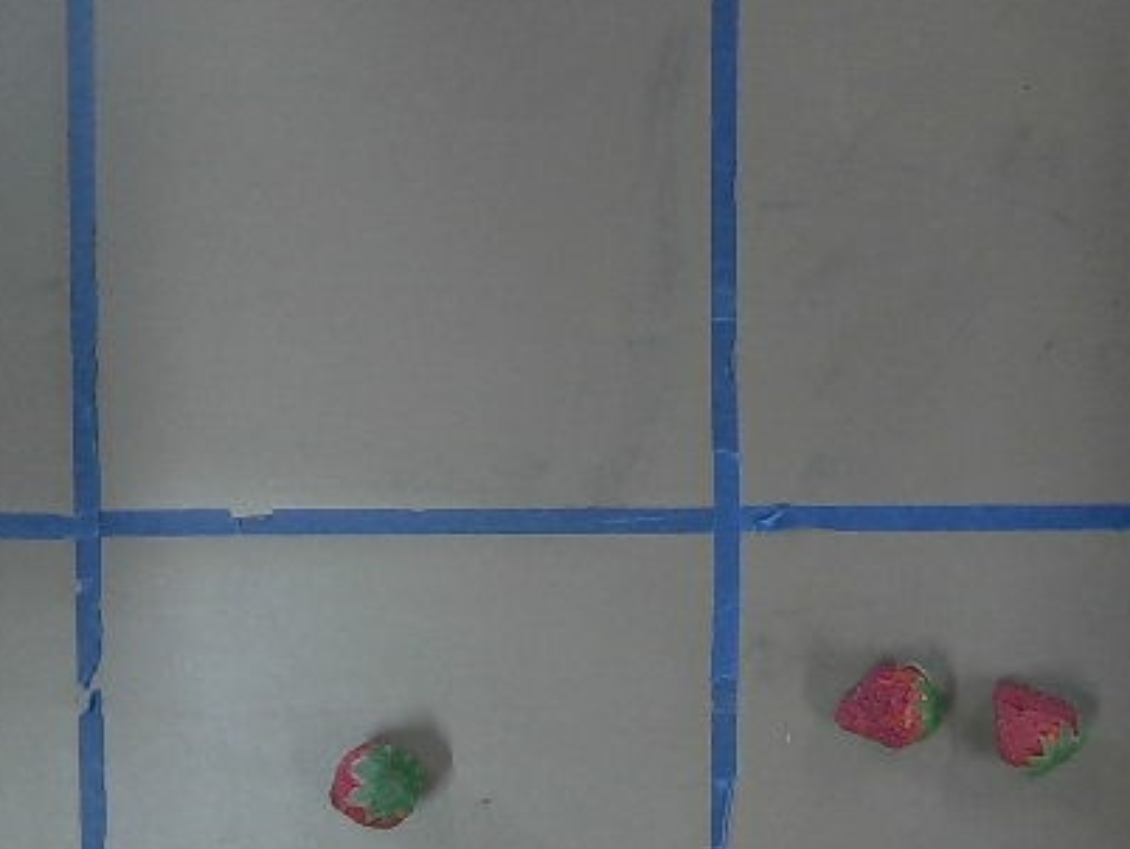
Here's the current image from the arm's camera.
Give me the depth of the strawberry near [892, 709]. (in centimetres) About 47.9 centimetres
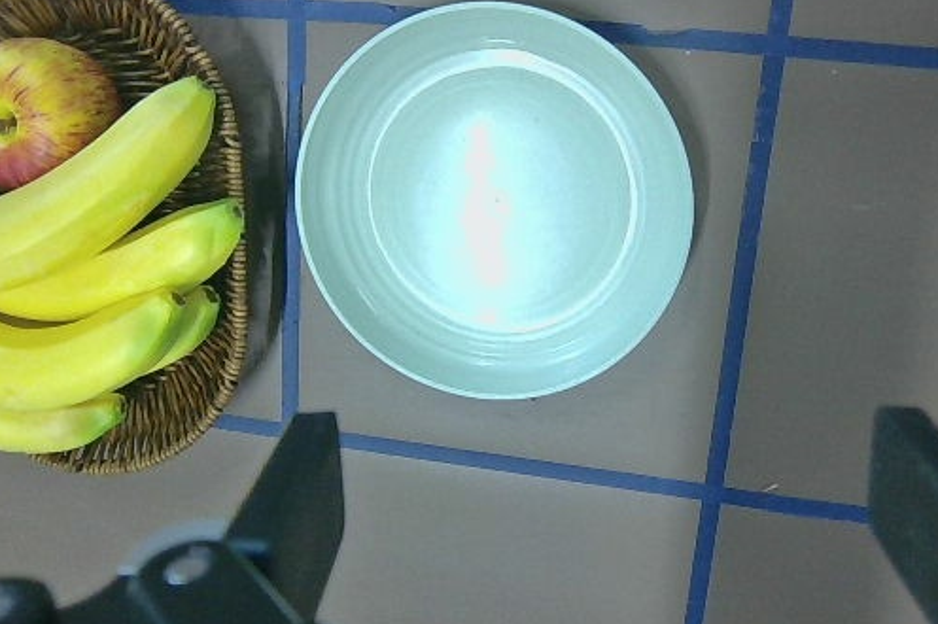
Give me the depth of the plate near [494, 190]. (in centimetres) About 44.4 centimetres
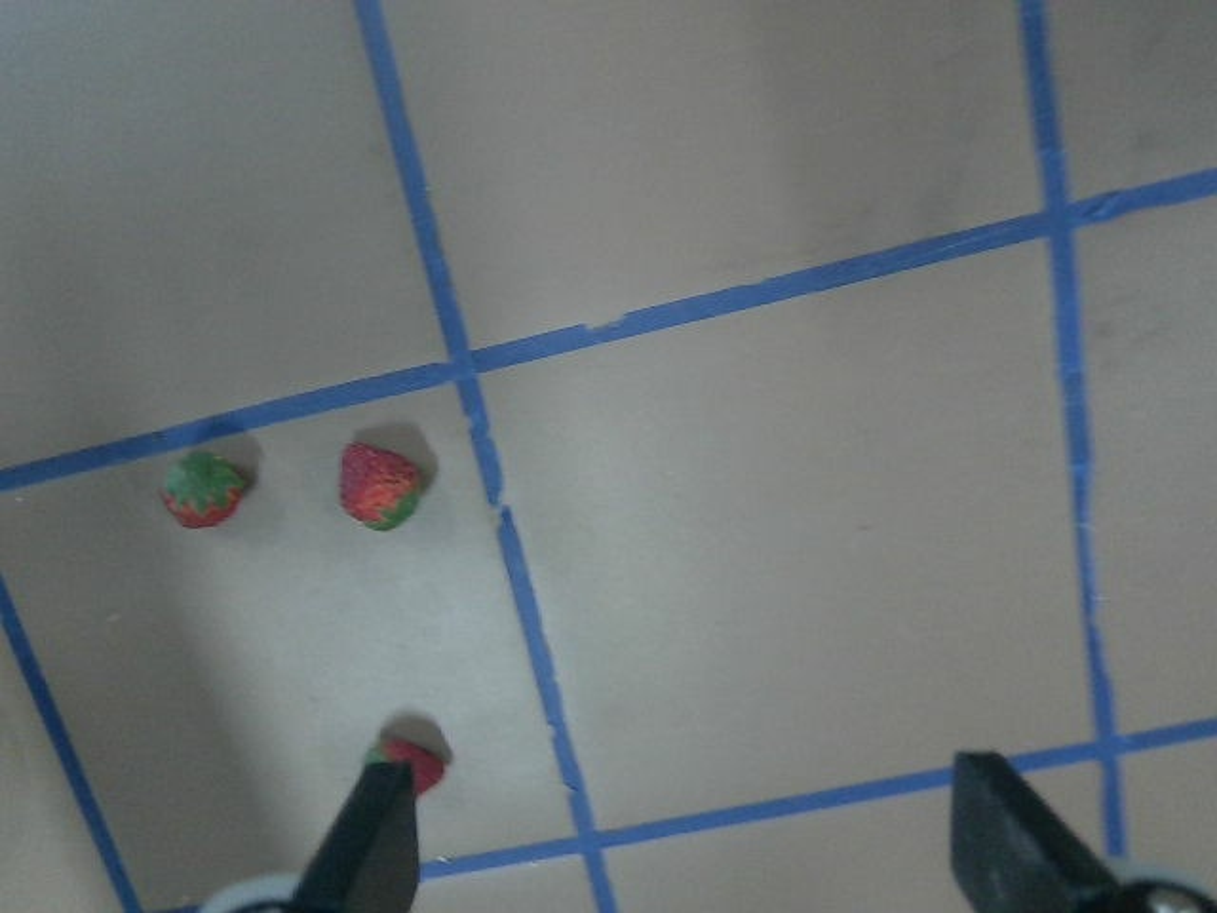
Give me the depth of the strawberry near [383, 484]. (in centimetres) About 35.6 centimetres
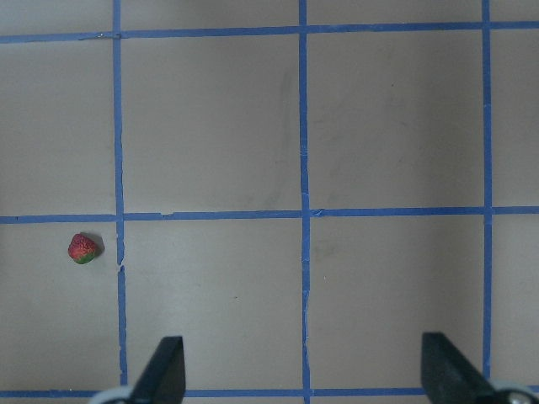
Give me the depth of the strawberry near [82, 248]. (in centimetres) About 48.7 centimetres
